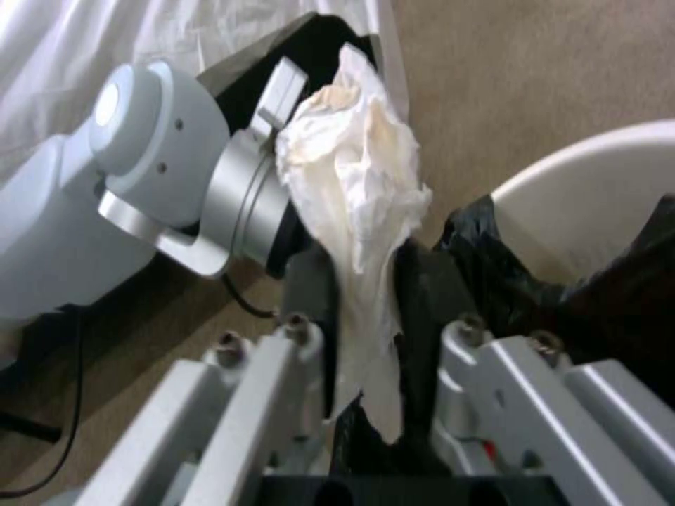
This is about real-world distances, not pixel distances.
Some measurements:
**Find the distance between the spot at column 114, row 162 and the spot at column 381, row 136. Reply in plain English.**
The straight-line distance between the spot at column 114, row 162 and the spot at column 381, row 136 is 205 mm.

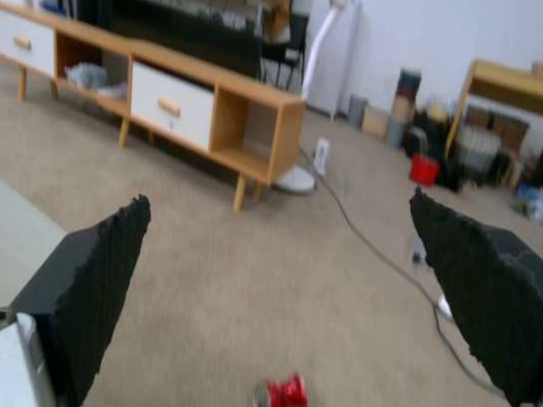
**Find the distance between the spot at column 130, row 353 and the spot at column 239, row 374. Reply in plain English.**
The straight-line distance between the spot at column 130, row 353 and the spot at column 239, row 374 is 251 mm.

